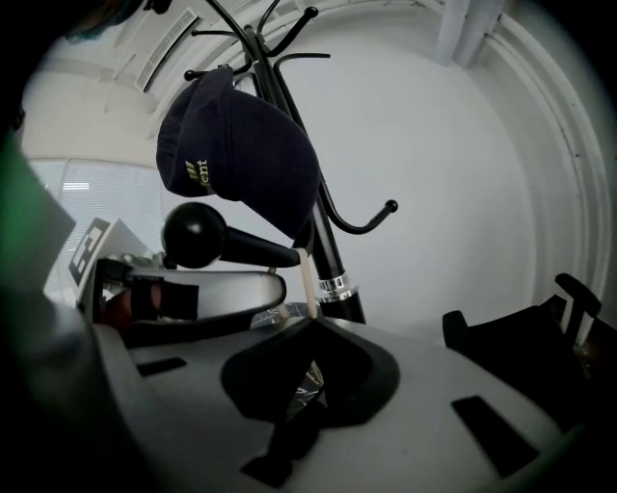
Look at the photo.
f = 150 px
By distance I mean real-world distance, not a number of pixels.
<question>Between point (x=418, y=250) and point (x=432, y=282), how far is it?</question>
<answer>19.3 cm.</answer>
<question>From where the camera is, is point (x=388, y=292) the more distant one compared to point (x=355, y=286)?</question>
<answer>Yes.</answer>
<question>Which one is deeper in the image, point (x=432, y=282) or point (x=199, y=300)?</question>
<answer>Point (x=432, y=282).</answer>
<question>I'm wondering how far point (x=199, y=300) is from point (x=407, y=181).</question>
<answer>83.7 cm.</answer>
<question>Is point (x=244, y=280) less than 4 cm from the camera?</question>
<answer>No.</answer>
